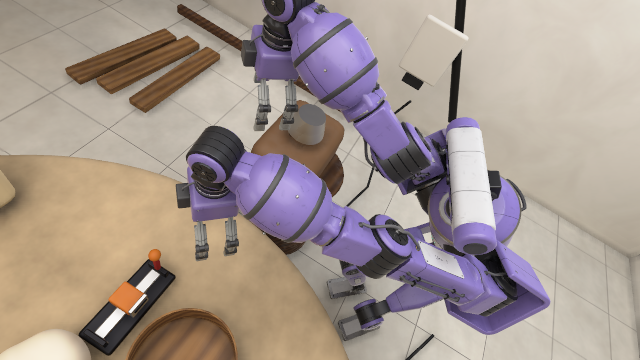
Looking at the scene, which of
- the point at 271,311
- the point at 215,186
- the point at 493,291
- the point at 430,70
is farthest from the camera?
the point at 430,70

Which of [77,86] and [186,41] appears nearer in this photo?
[77,86]

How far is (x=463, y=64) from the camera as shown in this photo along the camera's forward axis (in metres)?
2.224

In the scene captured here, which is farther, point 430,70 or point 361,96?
point 430,70

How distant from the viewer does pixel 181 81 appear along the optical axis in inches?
87.97

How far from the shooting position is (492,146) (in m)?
2.519

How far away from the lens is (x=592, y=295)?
2322 mm

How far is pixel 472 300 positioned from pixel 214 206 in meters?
0.568

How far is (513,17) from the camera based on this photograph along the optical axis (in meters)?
1.931

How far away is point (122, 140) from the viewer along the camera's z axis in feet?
6.374

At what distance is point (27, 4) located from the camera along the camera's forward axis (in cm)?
227.5

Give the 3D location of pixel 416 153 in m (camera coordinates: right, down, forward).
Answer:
(0.170, -0.047, 0.615)

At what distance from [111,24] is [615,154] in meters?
3.399

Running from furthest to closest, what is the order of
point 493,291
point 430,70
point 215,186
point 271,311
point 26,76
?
point 26,76, point 430,70, point 271,311, point 493,291, point 215,186

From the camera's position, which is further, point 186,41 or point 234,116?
point 186,41

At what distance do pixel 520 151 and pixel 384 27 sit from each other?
127.7 cm

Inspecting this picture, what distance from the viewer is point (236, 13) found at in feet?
9.055

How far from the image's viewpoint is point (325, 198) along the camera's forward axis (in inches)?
21.46

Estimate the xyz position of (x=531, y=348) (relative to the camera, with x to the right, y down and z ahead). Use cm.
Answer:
(119.8, 95.5, 197.7)

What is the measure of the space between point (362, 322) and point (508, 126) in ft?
5.832

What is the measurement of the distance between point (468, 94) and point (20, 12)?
2.948 m

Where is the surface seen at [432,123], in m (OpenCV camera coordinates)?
(0.844, -0.424, 2.618)

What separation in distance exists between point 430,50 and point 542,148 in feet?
4.094
